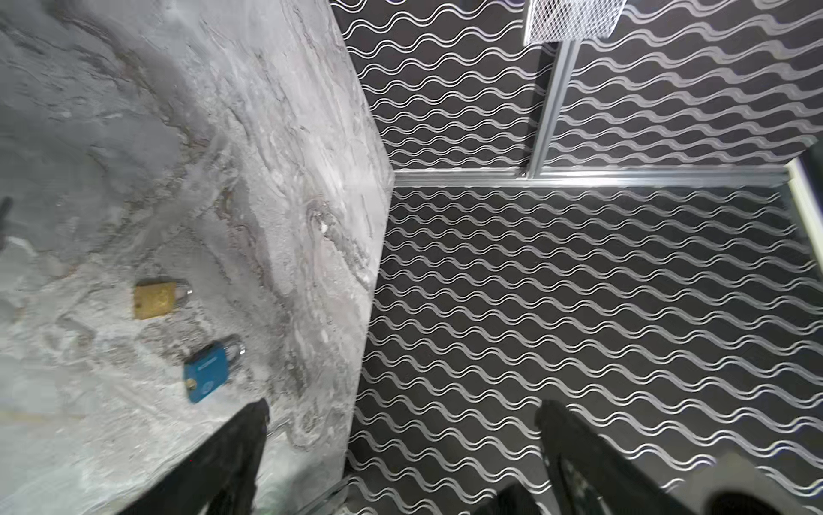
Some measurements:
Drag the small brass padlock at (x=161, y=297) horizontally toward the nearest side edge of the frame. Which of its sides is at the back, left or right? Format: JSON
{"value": "right"}
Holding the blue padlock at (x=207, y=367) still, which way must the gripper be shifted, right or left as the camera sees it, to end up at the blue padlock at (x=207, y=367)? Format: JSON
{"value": "left"}
